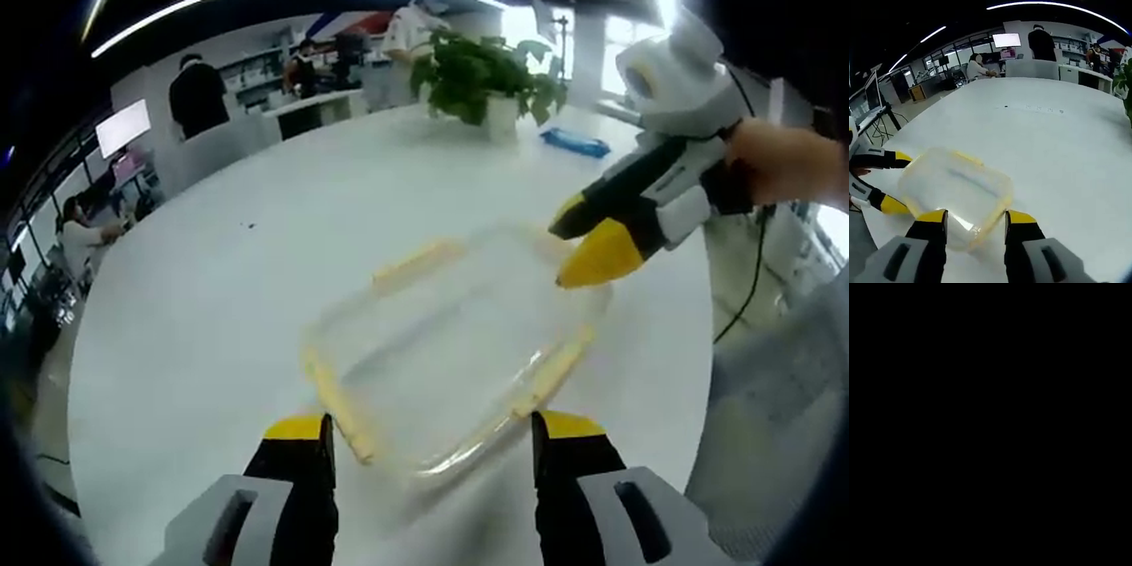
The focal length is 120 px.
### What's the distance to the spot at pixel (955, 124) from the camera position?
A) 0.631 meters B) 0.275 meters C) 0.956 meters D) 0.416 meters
D

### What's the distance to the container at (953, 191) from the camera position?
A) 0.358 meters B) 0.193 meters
B

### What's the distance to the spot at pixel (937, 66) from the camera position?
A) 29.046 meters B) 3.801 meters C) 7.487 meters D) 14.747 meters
B

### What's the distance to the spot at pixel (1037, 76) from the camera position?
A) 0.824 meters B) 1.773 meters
A

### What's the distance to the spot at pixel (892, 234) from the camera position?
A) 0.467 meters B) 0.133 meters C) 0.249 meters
B

